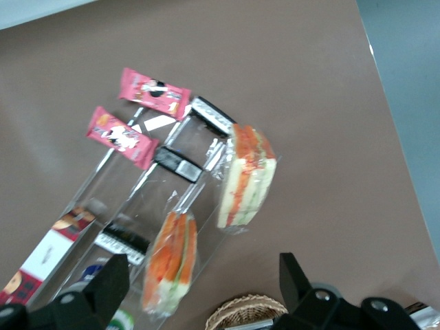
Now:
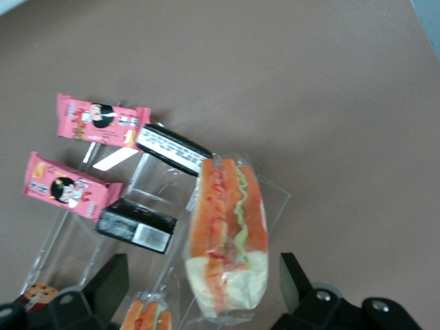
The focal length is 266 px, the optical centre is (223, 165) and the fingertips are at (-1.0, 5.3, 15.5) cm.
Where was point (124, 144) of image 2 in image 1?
[168, 111]
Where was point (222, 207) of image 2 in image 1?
[248, 144]
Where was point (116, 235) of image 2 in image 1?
[166, 165]
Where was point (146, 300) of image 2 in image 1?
[178, 212]
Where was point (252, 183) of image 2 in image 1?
[264, 138]
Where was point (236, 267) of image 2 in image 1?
[258, 168]
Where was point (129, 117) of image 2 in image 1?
[176, 93]
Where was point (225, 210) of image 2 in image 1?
[251, 146]
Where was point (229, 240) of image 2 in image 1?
[256, 154]
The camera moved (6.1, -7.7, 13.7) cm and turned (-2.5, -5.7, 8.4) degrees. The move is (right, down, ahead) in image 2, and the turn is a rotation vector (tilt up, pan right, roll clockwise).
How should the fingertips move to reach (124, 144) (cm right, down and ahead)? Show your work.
In image 1: (168, 111)
Lens distortion: small
Without the rotation = (168, 111) rotated by (2.5, 5.7, -8.4) degrees = (187, 107)
Disparity in x = 187 − 124 = 63 px
Pixels from centre = 187 − 223 = -36 px
Depth = (focal length × move right − pixels from centre × move ahead) / disparity = (266 × 6.1 − (-36) × 13.7) / 63 = (1622.6 − (-493.2)) / 63 = 2115.8 / 63 = 33.6 cm
Right of the camera = (x − centre x) × depth / focal length = (124 − 223) × 33.6 / 266 = -12.5 cm
Down from the camera = (y − centre y) × depth / focal length = (144 − 165) × 33.6 / 266 = -2.7 cm
From the fingertips = (right, down, depth) − fingertips = (-12.5, -2.7, 33.6) − (-1.0, 5.3, 15.5) = (-11.5, -8.0, 18.1) cm
Would closing now pinch that exact spot? no
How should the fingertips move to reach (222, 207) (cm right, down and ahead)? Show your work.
In image 1: (248, 144)
Lens distortion: small
Without the rotation = (248, 144) rotated by (2.5, 5.7, -8.4) degrees = (271, 126)
Disparity in y = 126 − 207 = -81 px
Pixels from centre = 126 − 165 = -39 px
Depth = (focal length × move down − pixels from centre × move ahead) / disparity = (266 × (-7.7) − (-39) × 13.7) / (-81) = (-2048.2 − (-534.3)) / (-81) = -1513.9 / (-81) = 18.7 cm
Right of the camera = (x − centre x) × depth / focal length = (222 − 223) × 18.7 / 266 = -0.1 cm
Down from the camera = (y − centre y) × depth / focal length = (207 − 165) × 18.7 / 266 = 3.0 cm
From the fingertips = (right, down, depth) − fingertips = (-0.1, 3.0, 18.7) − (-1.0, 5.3, 15.5) = (0.9, -2.3, 3.2) cm
Would closing now pinch that exact spot? no
